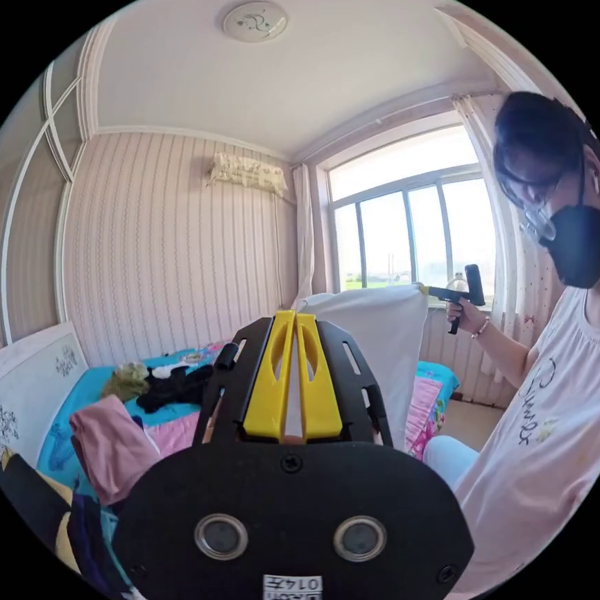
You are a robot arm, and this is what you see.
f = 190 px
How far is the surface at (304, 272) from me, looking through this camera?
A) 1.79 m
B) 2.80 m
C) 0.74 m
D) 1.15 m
B) 2.80 m
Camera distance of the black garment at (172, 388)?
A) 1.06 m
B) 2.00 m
A) 1.06 m
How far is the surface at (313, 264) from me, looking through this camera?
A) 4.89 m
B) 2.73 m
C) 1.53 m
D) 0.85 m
B) 2.73 m
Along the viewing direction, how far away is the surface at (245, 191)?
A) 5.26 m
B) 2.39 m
B) 2.39 m
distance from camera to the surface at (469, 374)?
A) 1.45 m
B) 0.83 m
A) 1.45 m
